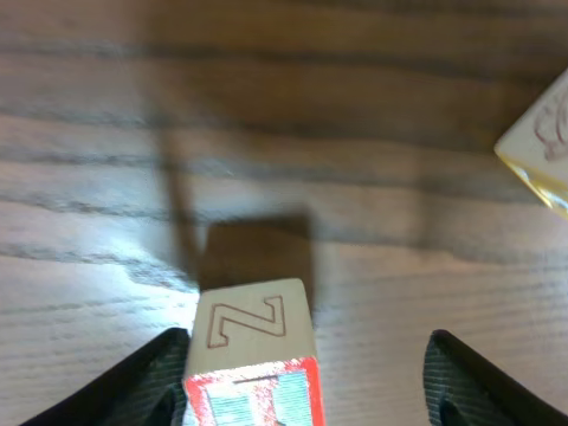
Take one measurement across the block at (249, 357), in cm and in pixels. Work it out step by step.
True span ≈ 2.9 cm
Endpoints: (187, 364), (315, 351)
Span in pixels = √((315 - 187)² + (364 - 351)²) = 129 px
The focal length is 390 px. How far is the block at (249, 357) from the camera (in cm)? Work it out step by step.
Distance from the camera = focal length × true span / span in pixels = 390 × 2.9 / 129 = 8.8 cm
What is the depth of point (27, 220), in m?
0.094
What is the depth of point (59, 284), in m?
0.103
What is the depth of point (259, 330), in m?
0.092
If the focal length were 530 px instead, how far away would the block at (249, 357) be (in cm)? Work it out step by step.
Distance from the camera = focal length × true span / span in pixels = 530 × 2.9 / 129 = 11.9 cm
